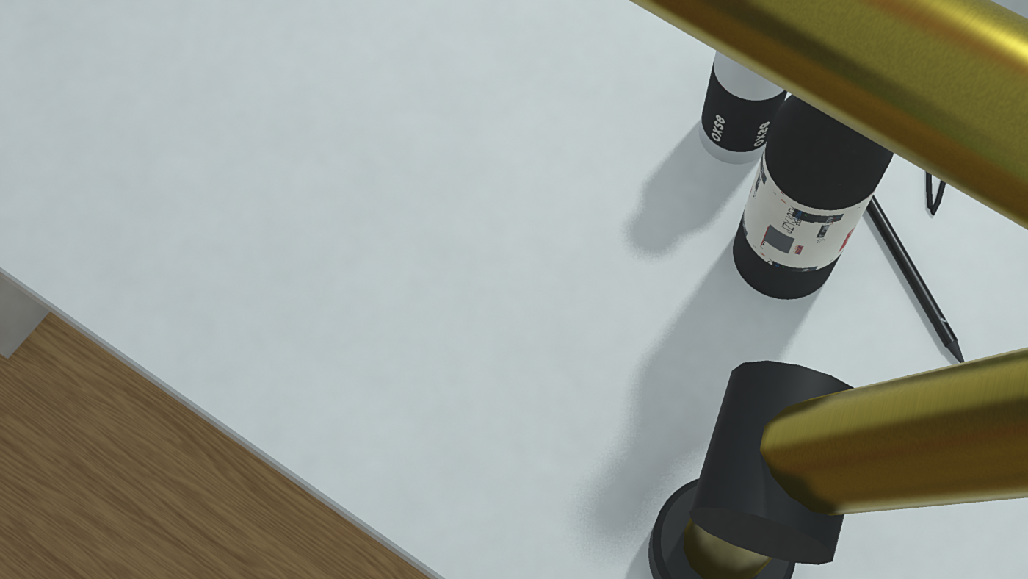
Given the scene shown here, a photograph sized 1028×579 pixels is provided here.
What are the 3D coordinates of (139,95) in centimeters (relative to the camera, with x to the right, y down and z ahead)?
(-24.1, -12.5, 77.0)

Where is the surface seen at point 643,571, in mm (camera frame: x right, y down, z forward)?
(70, 151, 643)

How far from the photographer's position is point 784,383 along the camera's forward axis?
0.453 metres

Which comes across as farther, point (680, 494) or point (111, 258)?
point (111, 258)

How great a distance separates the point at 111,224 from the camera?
2.408 feet

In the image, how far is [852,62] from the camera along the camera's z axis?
0.956 feet

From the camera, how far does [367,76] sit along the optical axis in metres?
0.772

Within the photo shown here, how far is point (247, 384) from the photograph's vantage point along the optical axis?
0.690 metres

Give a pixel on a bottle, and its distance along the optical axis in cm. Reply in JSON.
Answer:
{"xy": [805, 200], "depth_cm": 59.5}

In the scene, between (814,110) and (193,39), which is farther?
(193,39)

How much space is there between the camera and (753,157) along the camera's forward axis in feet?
2.414

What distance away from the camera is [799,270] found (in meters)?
0.665

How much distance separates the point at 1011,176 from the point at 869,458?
138 mm

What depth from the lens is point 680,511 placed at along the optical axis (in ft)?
2.034

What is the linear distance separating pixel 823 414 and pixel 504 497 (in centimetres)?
27.9

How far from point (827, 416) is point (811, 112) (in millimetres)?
194

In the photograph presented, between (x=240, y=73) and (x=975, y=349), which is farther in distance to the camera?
(x=240, y=73)

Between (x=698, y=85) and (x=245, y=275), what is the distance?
0.308m
